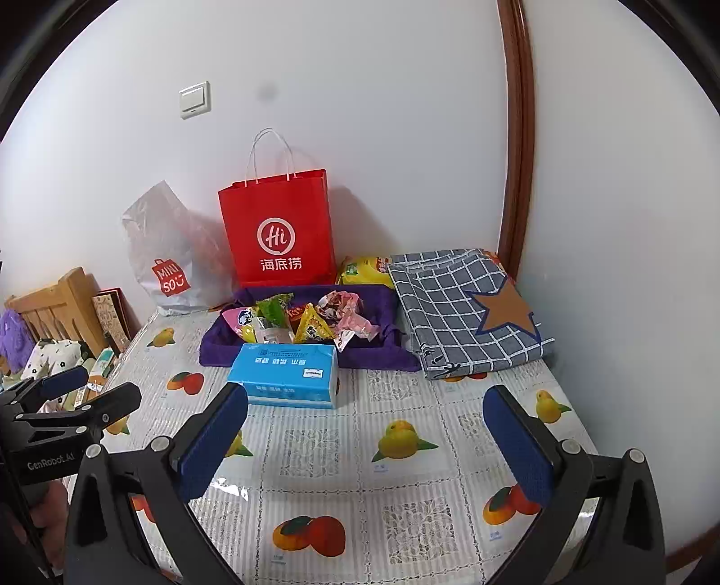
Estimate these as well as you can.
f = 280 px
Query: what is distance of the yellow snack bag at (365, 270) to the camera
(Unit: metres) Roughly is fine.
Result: Close to 0.64 metres.
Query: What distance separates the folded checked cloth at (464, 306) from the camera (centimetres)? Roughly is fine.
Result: About 54 centimetres from the camera.
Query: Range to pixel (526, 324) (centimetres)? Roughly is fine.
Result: It's 46 centimetres away.
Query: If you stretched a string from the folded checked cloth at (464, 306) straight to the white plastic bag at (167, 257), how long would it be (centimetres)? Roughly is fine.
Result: Approximately 65 centimetres.
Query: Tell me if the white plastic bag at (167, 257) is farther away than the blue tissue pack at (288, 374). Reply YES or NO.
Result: YES
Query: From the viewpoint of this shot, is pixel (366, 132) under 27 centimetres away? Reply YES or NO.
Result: NO
